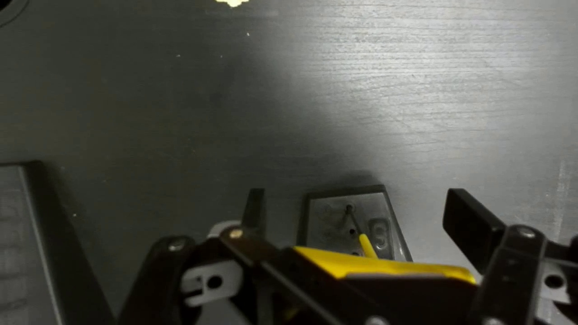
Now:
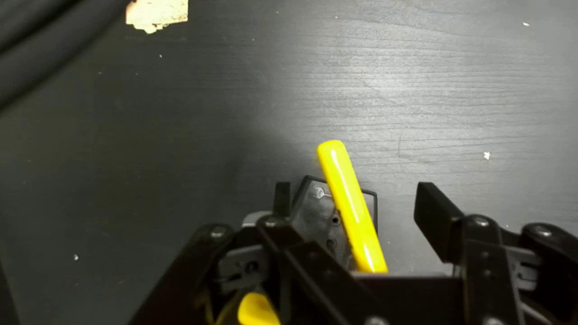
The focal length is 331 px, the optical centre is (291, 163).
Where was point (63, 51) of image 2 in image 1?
[134, 31]
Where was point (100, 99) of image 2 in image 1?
[181, 87]
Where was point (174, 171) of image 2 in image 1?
[268, 167]
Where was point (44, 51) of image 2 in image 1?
[112, 30]
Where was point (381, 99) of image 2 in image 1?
[501, 82]
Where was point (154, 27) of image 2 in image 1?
[239, 0]
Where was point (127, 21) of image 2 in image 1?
out of view
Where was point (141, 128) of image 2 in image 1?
[229, 119]
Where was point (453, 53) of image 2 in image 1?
out of view
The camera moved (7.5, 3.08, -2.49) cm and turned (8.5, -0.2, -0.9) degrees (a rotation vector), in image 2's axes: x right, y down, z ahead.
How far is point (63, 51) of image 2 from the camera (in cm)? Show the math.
Match in image 1: (134, 31)
Lens distortion: small
Corrected for the turn = (134, 31) rotated by (-8.5, 0.2, 0.9) degrees = (144, 83)
Disparity in x = 144 - 63 = 81 px
Pixels from centre = 144 - 291 = -147 px
Depth = (focal length * move right - pixels from centre * move ahead) / disparity = (331 * 7.5 - (-147) * (-2.49)) / 81 = (2482.5 - 366.03) / 81 = 2116.47 / 81 = 26.1 cm
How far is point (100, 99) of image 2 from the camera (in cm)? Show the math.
Match in image 1: (181, 87)
Lens distortion: small
Corrected for the turn = (181, 87) rotated by (-8.5, 0.2, 0.9) degrees = (186, 136)
Disparity in x = 186 - 100 = 86 px
Pixels from centre = 186 - 291 = -105 px
Depth = (focal length * move right - pixels from centre * move ahead) / disparity = (331 * 7.5 - (-105) * (-2.49)) / 86 = (2482.5 - 261.45) / 86 = 2221.05 / 86 = 25.8 cm
